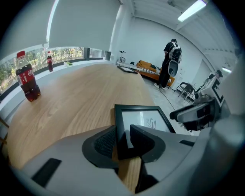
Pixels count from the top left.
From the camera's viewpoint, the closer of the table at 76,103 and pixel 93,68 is the table at 76,103.
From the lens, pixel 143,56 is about 222 cm away.
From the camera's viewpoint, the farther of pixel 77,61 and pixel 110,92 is pixel 77,61.
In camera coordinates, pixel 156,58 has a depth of 212 cm.
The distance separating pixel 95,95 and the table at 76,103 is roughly 6 cm.
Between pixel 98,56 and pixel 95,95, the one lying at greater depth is pixel 98,56.
